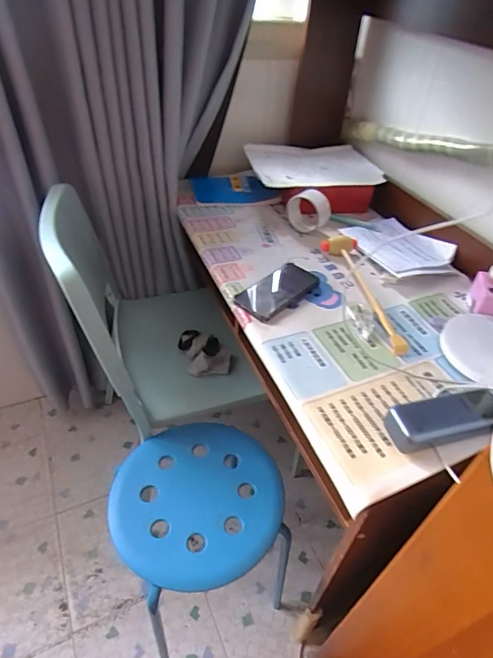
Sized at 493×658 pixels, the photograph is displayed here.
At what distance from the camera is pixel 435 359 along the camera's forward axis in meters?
0.666

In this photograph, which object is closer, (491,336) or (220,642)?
(491,336)

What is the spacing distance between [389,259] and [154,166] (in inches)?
22.16

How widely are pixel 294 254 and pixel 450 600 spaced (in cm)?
65.6

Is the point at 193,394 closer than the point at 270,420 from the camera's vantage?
Yes

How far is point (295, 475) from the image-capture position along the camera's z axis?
4.396ft

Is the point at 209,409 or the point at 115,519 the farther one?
the point at 209,409

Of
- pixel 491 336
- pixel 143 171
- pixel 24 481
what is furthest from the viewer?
pixel 24 481

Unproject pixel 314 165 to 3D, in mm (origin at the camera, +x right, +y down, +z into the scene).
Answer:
(184, -440, 1126)

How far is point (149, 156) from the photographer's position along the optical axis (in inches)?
37.27

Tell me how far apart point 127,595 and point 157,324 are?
68.9 centimetres

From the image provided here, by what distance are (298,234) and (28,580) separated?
1090mm

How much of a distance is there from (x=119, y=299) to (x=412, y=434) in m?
0.881

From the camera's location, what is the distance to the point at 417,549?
1.341 feet

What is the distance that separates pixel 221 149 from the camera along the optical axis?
1160mm

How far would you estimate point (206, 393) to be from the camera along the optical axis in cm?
96.9

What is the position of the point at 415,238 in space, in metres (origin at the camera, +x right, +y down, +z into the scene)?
(0.388, -0.207, 0.945)

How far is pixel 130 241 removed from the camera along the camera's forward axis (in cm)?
110.4

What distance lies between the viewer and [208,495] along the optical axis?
0.776m

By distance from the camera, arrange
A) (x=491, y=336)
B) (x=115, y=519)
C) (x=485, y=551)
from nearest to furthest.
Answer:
(x=485, y=551) → (x=491, y=336) → (x=115, y=519)

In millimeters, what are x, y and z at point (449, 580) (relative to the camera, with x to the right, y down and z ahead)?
(187, 231, 376)

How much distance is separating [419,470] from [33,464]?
4.045 feet

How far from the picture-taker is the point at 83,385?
1.424 m
